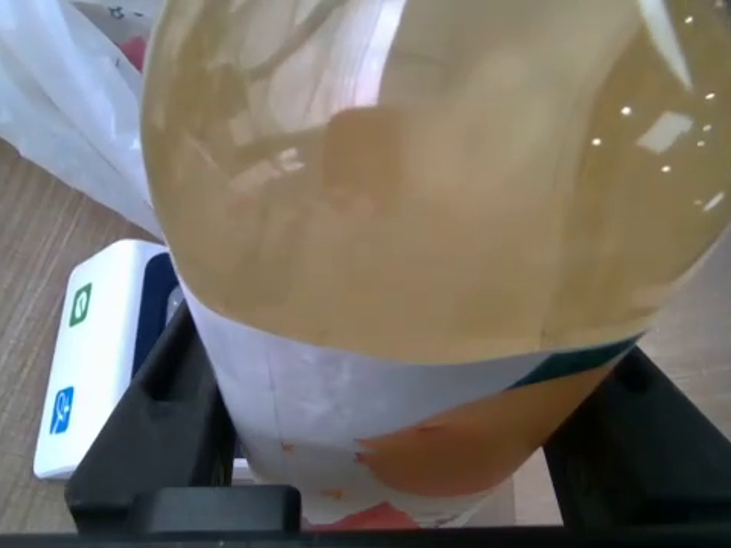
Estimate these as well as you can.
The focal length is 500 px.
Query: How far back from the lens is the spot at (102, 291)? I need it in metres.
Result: Looks like 0.204 metres.
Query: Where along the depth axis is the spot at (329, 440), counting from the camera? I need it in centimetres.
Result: The camera is 7.2 centimetres from the spot at (329, 440).
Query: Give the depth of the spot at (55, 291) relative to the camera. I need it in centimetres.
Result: Looks like 22.7 centimetres.
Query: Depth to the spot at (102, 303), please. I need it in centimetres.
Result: It's roughly 20.1 centimetres from the lens.
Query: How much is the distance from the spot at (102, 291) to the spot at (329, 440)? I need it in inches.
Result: I'd say 6.7 inches.
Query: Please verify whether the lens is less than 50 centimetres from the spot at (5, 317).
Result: Yes
